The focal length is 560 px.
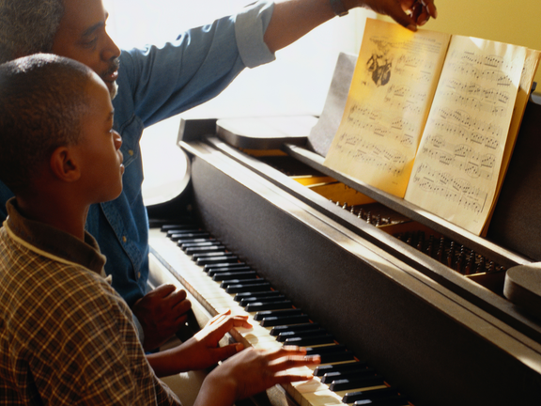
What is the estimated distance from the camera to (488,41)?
137 cm

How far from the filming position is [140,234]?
188 centimetres

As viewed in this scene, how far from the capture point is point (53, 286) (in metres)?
0.99

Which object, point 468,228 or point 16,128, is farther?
point 468,228

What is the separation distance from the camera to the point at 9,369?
1024 mm

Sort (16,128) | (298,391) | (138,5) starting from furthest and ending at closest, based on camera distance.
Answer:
(138,5)
(298,391)
(16,128)

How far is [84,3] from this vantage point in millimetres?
1387

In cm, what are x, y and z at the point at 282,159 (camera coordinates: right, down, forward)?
(5, -17, 219)

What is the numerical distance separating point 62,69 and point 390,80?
0.95 meters

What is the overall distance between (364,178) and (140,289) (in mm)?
828

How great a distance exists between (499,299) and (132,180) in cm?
118

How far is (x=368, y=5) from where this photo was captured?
5.43 ft

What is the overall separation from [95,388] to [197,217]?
50.4 inches

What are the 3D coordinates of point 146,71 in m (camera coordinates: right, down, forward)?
(-0.40, -0.42, 1.82)

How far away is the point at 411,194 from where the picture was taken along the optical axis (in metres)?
1.51

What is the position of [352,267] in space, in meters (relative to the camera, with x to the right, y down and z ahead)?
(0.20, 0.16, 1.39)

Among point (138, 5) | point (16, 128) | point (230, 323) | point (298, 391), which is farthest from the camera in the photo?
point (138, 5)

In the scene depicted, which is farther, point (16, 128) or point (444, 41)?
point (444, 41)

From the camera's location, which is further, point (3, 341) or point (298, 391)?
point (298, 391)

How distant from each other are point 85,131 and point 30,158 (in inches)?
4.2

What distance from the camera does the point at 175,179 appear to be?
317 centimetres

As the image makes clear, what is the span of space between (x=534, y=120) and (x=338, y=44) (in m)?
2.09

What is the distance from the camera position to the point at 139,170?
1.87m
